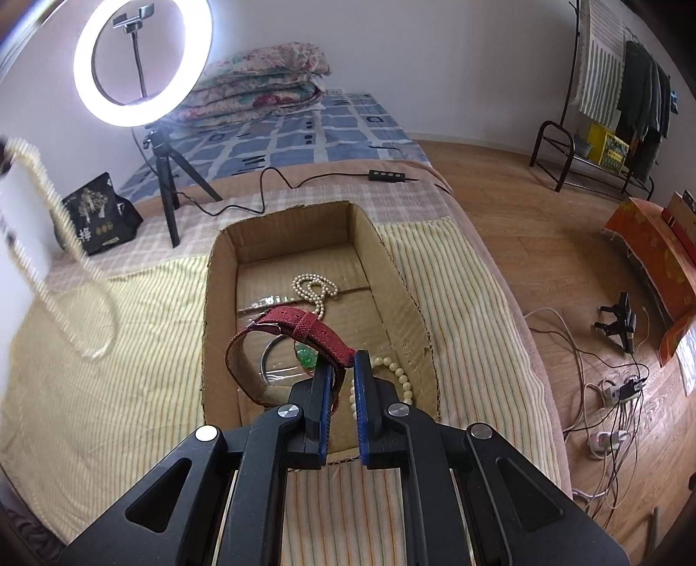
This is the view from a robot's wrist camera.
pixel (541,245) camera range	33 in
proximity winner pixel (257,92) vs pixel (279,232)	Pixel (279,232)
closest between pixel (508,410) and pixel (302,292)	Pixel (508,410)
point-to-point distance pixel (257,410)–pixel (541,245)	43 in
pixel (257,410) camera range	8 in
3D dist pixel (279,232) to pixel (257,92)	36 in
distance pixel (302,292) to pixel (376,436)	9 in
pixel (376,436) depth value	3 in
